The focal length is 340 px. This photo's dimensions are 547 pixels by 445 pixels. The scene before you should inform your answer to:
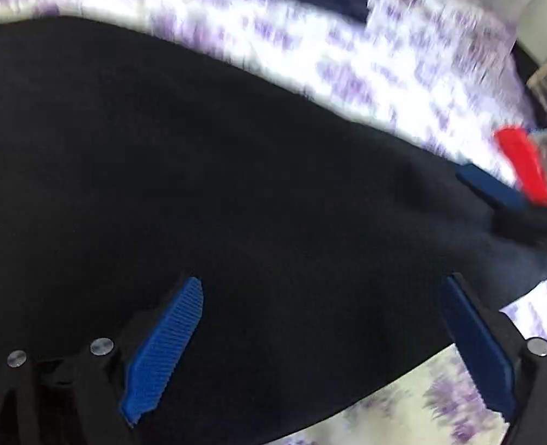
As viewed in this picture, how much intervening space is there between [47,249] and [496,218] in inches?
10.30

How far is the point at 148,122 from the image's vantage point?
5.64 inches

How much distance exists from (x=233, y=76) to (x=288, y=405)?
0.168 m

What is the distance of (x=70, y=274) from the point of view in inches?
4.08

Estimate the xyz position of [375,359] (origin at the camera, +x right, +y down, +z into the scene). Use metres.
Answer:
(0.048, 0.068, 0.149)

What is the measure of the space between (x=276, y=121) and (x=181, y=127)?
0.056 metres

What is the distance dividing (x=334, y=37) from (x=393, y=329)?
1.088 ft

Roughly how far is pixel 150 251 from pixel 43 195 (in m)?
0.050

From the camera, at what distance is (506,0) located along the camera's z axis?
68.1 cm

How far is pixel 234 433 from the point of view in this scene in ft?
0.353

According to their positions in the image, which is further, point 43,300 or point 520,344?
point 43,300

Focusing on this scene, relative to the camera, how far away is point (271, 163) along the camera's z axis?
16.7 cm

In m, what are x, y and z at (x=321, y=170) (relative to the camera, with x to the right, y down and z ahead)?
(0.026, -0.029, 0.183)

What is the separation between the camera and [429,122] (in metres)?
0.346

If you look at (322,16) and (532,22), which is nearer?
(322,16)

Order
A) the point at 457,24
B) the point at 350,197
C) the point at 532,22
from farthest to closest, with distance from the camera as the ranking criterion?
the point at 532,22
the point at 457,24
the point at 350,197

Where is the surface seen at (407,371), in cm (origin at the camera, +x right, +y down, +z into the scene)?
(6.8, 8.2, 15.6)

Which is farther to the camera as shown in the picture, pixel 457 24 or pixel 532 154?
pixel 457 24

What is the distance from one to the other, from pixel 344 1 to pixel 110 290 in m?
0.440

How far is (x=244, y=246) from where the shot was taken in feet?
0.476

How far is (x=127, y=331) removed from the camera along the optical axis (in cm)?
8.2

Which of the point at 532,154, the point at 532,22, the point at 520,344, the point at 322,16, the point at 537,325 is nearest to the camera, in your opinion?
the point at 520,344

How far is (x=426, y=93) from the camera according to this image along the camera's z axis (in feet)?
1.319
